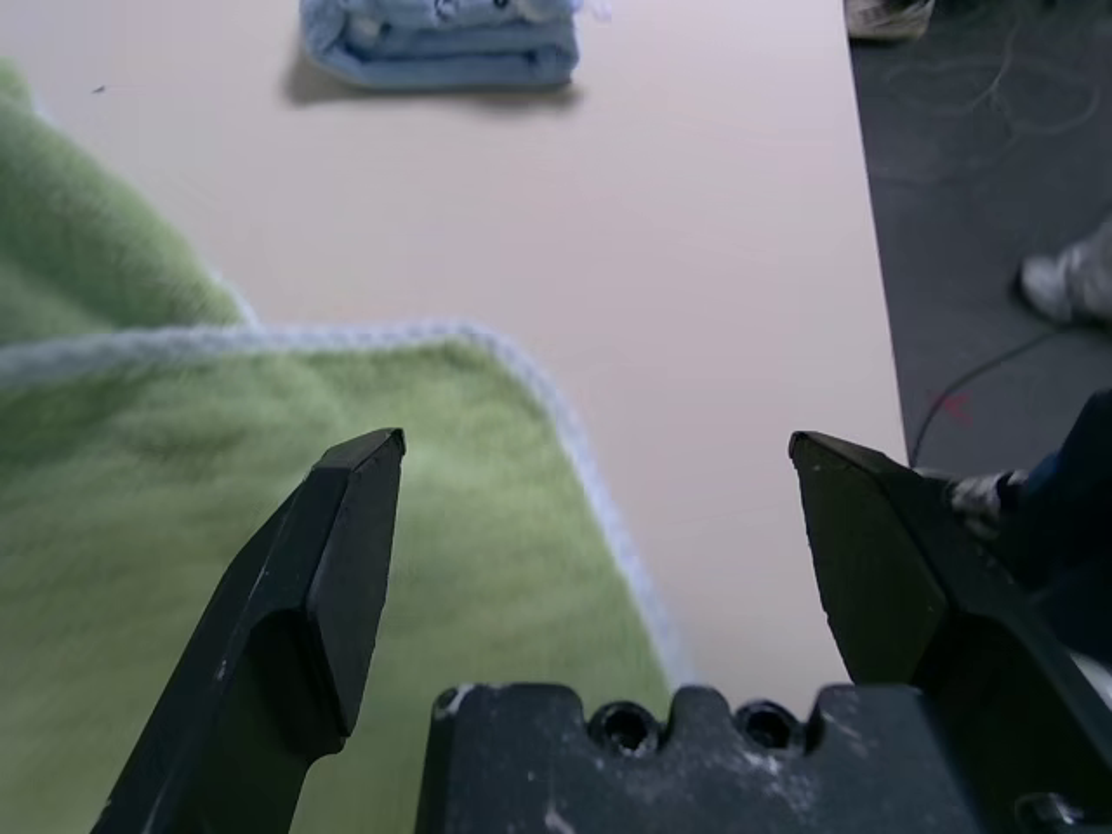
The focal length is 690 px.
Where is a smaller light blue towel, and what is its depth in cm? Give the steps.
Location: (384, 44)
Opposite edges: (306, 45), (575, 45)
Size in the image = 575 - 306 = 269 px
Actual size ~ 13.9 cm
Depth = focal length * actual size / size in the image = 690 * 13.9 / 269 = 35.7 cm
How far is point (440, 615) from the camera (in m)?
0.206
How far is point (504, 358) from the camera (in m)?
0.272
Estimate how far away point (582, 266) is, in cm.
30.5
